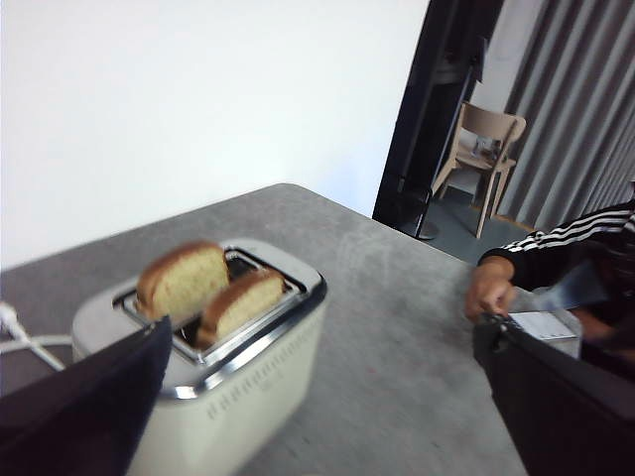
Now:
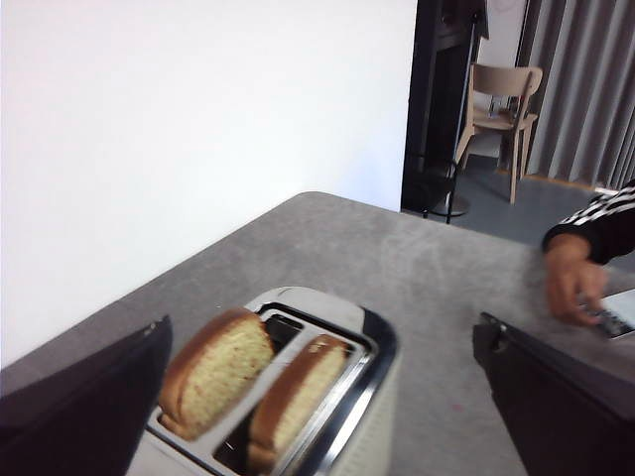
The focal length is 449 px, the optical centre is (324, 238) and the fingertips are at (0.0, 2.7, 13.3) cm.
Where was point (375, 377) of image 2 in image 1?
[303, 309]
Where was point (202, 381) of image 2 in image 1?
[172, 283]
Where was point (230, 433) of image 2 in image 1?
[184, 326]
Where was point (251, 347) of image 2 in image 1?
[213, 272]
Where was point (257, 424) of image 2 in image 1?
[207, 313]
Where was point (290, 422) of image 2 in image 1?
[231, 319]
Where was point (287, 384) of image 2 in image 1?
[234, 290]
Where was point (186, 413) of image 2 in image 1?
[155, 303]
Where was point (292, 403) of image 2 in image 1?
[236, 303]
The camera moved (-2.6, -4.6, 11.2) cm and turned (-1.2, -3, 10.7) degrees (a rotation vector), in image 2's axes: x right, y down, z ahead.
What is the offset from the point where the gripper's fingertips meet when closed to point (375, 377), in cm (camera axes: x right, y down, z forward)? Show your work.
Same point in image 1: (303, 309)
Lens distortion: small
Without the rotation = (303, 309) rotated by (1.2, 3, -10.7) degrees = (339, 300)
Disparity in y = 300 - 377 = -77 px
Pixels from centre = 300 - 238 = 62 px
Depth = (focal length * move down - pixels from centre * move ahead) / disparity = (449 * (-4.6) - 62 * 11.2) / (-77) = (-2065.4 - 694.4) / (-77) = -2759.8 / (-77) = 35.8 cm
Right of the camera = (x - centre x) * depth / focal length = (375 - 324) * 35.8 / 449 = 4.1 cm
Down from the camera = (y - centre y) * depth / focal length = (377 - 238) * 35.8 / 449 = 11.1 cm
Offset = (right, down, depth) - fingertips = (4.1, 11.1, 35.8) - (0.0, 2.7, 13.3) = (4.1, 8.4, 22.5) cm
Would closing now pinch that exact spot? no
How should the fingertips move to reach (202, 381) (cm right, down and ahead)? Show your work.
Same point in image 1: (172, 283)
Lens distortion: small
Without the rotation = (172, 283) rotated by (1.2, 3, -10.7) degrees = (208, 298)
Disparity in y = 298 - 381 = -83 px
Pixels from centre = 298 - 238 = 60 px
Depth = (focal length * move down - pixels from centre * move ahead) / disparity = (449 * (-4.6) - 60 * 11.2) / (-83) = (-2065.4 - 672) / (-83) = -2737.4 / (-83) = 33.0 cm
Right of the camera = (x - centre x) * depth / focal length = (202 - 324) * 33.0 / 449 = -9.0 cm
Down from the camera = (y - centre y) * depth / focal length = (381 - 238) * 33.0 / 449 = 10.5 cm
Offset = (right, down, depth) - fingertips = (-9.0, 10.5, 33.0) - (0.0, 2.7, 13.3) = (-9.0, 7.8, 19.7) cm
Would closing now pinch that exact spot? no
